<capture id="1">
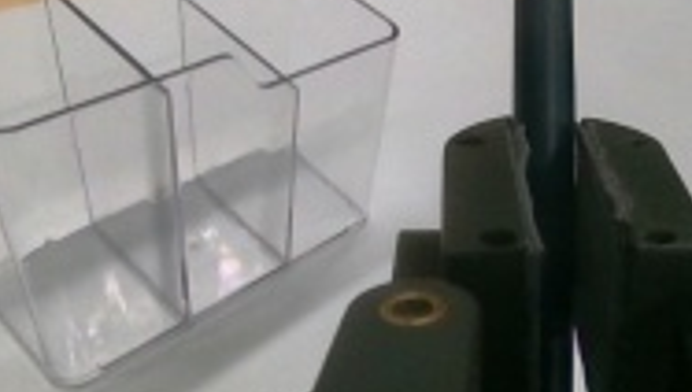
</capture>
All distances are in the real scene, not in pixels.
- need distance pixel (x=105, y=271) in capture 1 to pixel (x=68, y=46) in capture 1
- 6.5 cm
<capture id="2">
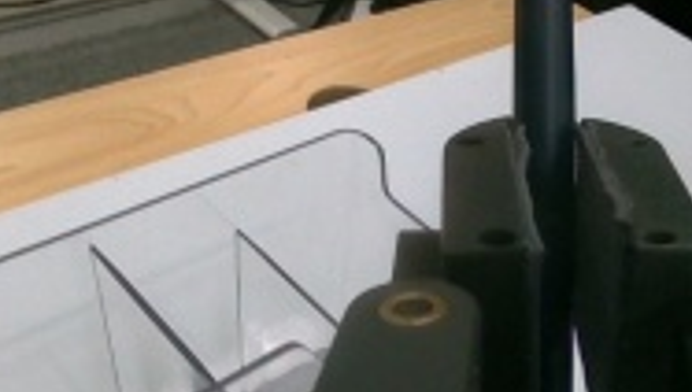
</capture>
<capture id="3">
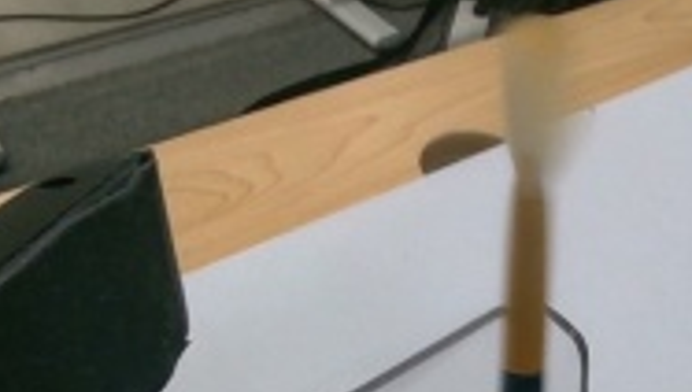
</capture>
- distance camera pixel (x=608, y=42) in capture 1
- 44.1 cm
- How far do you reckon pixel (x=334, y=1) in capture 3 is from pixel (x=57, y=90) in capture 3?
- 59.3 cm
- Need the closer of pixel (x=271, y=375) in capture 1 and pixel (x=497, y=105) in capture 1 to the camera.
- pixel (x=271, y=375) in capture 1
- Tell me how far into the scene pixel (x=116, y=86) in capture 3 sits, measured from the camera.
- 159.0 cm
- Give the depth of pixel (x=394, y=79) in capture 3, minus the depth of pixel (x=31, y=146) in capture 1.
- 22.5 cm
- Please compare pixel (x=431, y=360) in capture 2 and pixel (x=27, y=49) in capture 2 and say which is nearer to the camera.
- pixel (x=431, y=360) in capture 2
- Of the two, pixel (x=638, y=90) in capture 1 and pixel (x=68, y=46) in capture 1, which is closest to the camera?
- pixel (x=68, y=46) in capture 1
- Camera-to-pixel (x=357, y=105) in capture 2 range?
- 45.7 cm
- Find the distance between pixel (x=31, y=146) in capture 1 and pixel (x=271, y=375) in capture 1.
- 10.9 cm
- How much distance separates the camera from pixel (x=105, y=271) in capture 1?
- 24.1 cm
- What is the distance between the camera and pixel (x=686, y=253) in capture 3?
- 28.7 cm
